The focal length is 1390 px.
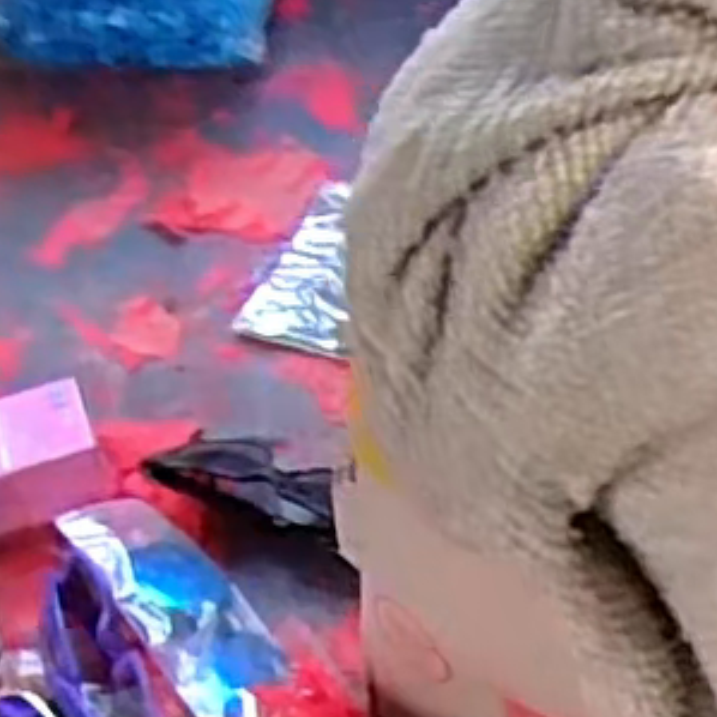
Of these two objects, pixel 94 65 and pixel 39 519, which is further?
pixel 94 65

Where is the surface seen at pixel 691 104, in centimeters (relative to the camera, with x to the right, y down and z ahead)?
(3.5, -2.7, 14.3)

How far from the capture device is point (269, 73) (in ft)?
3.506

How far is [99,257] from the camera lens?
971mm

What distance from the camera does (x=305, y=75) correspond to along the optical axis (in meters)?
1.078

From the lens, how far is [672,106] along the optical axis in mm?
143

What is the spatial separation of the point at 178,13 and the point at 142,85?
0.236 ft

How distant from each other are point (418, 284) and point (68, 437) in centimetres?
67.9

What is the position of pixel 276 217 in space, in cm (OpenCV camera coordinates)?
(-5.7, -10.0, 98.7)

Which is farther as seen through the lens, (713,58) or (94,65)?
(94,65)

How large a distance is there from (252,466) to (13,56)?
473 millimetres

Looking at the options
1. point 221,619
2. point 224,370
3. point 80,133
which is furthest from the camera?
point 80,133

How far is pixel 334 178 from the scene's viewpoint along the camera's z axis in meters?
0.988

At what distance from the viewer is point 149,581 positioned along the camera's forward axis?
0.758m

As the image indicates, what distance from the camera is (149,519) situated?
78.6 cm

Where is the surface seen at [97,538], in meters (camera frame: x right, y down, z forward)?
(-0.134, 0.093, 0.737)

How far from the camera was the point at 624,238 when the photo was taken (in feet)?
0.442

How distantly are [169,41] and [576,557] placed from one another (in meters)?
1.004

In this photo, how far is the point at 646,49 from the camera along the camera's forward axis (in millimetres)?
144

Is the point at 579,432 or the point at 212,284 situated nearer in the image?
the point at 579,432

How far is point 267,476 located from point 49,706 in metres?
0.162

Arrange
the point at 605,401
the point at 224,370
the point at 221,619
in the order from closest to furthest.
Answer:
the point at 605,401, the point at 221,619, the point at 224,370
